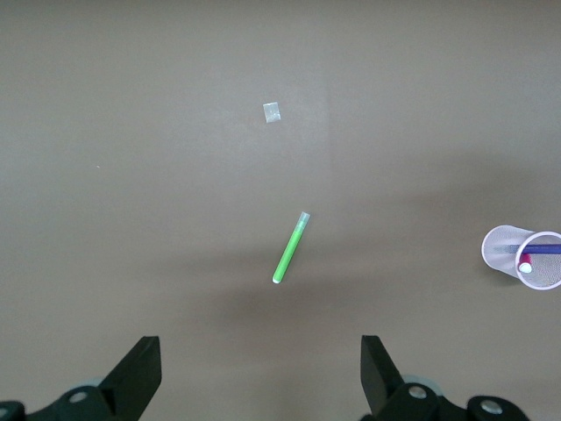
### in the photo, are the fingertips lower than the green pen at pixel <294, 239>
yes

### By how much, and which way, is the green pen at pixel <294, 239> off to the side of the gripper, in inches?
right 1.2 in

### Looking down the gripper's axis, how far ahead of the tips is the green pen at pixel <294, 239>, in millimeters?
415 mm

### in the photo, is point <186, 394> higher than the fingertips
no

